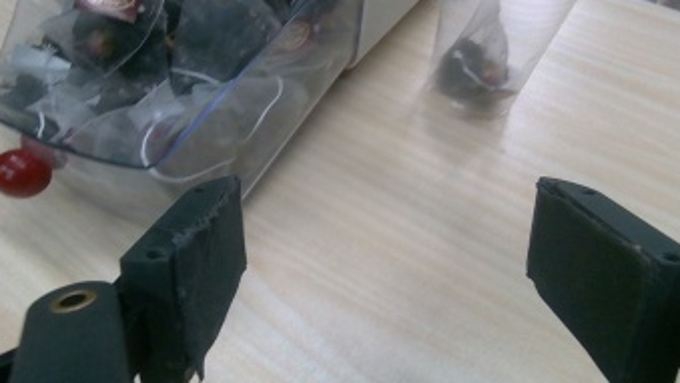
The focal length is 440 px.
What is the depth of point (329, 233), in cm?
18.1
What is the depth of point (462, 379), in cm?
15.1
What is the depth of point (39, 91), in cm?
16.6
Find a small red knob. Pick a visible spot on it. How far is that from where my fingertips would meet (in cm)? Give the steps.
Where the fingertips would meet: pixel (380, 197), depth ≈ 11.2 cm
Small red knob: pixel (19, 173), depth ≈ 14.5 cm
Forward = object depth - fingertip depth = 14.5 - 11.2 = 3.3 cm
Right of the fingertips ≈ -11.8 cm
Down from the fingertips ≈ -0.6 cm
Straight-line distance = √(forward² + right² + down²) = √(3.3² + (-11.8)² + (-0.6)²) = 12.3 cm
